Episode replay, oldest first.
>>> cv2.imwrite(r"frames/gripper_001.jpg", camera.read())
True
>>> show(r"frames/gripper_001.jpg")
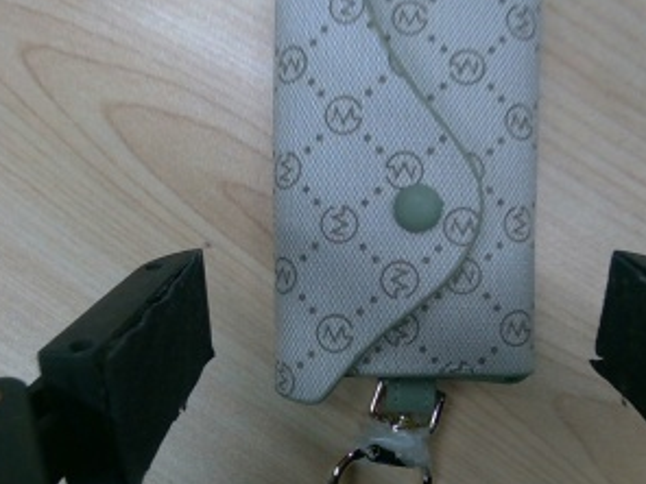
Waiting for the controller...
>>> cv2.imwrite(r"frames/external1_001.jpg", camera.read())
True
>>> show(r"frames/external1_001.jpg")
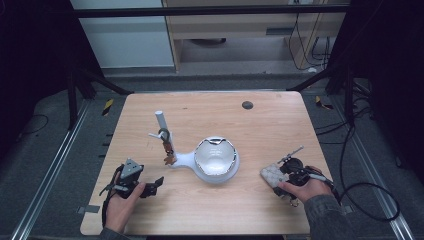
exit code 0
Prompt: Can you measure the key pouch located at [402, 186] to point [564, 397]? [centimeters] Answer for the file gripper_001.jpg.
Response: 7.7 cm

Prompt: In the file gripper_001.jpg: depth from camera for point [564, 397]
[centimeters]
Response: 12.5 cm

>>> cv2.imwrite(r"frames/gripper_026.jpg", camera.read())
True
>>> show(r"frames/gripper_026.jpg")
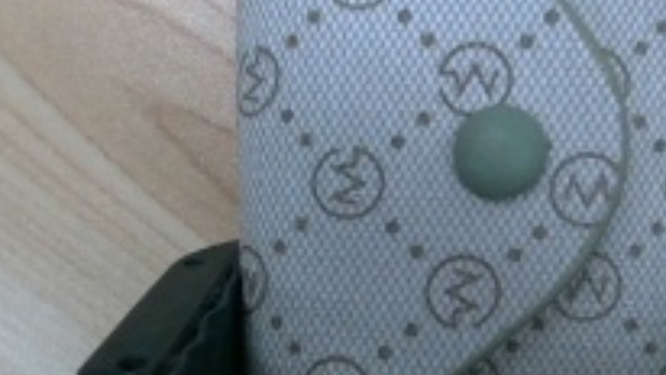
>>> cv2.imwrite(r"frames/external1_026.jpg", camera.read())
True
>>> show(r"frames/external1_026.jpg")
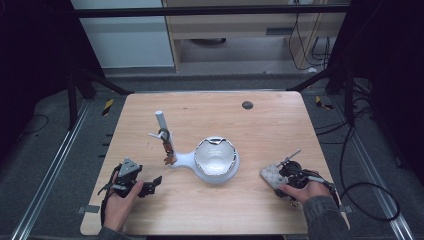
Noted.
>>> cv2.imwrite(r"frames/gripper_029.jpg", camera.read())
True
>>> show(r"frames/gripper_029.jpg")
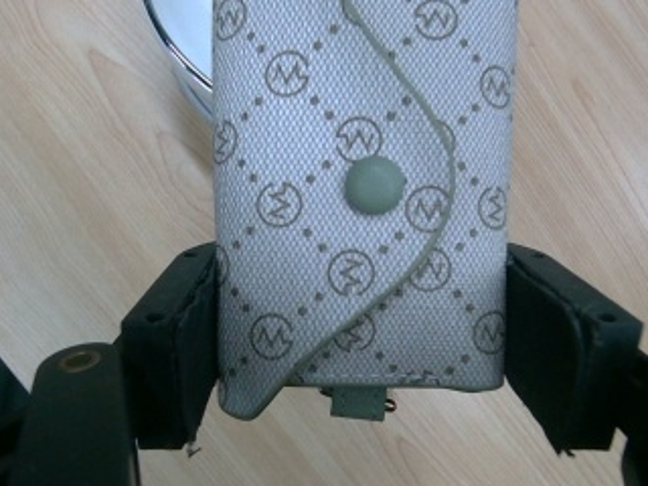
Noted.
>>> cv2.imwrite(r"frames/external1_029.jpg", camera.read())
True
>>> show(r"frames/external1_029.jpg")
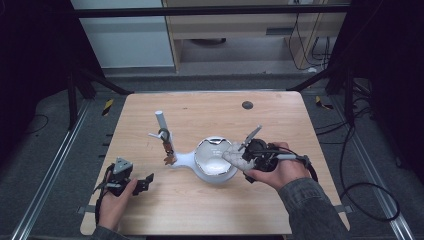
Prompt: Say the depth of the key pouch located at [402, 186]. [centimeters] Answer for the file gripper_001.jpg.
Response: 10.3 cm

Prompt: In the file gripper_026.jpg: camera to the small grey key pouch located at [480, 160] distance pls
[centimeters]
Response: 7.2 cm

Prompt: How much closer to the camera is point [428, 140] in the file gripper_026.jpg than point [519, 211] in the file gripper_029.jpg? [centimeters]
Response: 19.3 cm

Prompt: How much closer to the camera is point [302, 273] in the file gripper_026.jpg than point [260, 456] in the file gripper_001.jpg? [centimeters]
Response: 5.6 cm

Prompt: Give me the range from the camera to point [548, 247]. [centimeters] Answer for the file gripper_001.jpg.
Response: 12.6 cm

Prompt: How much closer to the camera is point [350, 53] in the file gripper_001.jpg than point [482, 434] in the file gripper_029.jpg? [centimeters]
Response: 15.3 cm

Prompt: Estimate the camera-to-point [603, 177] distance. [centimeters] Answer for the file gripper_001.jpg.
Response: 12.4 cm

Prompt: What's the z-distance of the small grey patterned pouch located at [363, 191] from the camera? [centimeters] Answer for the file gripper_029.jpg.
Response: 7.8 cm

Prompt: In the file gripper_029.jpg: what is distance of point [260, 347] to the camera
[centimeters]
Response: 8.3 cm

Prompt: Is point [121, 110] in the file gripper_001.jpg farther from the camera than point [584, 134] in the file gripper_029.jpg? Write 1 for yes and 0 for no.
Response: 0

